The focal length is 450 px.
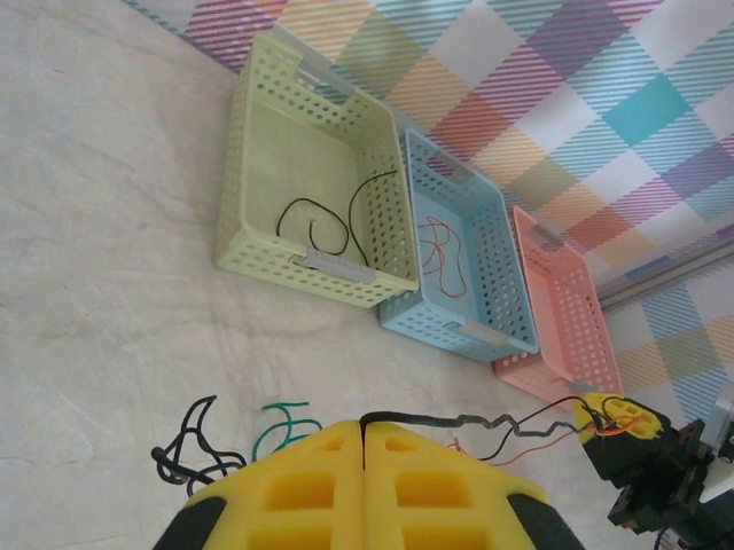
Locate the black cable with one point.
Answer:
[459,421]

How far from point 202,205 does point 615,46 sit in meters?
0.545

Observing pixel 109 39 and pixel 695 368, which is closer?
pixel 109 39

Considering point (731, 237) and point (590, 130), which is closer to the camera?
point (590, 130)

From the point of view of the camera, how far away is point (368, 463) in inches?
2.84

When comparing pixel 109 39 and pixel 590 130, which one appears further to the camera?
pixel 590 130

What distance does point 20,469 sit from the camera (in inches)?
10.98

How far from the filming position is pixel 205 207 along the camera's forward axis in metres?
0.458

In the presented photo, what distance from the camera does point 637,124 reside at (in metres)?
0.655

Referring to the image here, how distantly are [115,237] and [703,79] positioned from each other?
2.428 feet

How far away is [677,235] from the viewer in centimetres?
84.1

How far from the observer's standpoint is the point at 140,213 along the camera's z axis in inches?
16.10

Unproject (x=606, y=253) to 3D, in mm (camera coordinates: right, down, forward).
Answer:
(488, -45, 889)

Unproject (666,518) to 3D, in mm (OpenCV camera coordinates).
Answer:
(227, 179, 330)

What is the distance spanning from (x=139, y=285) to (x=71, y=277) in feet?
0.163

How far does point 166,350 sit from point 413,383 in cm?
27.8

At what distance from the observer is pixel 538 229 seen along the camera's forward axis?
770 mm

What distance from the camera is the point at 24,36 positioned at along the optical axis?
41.9cm
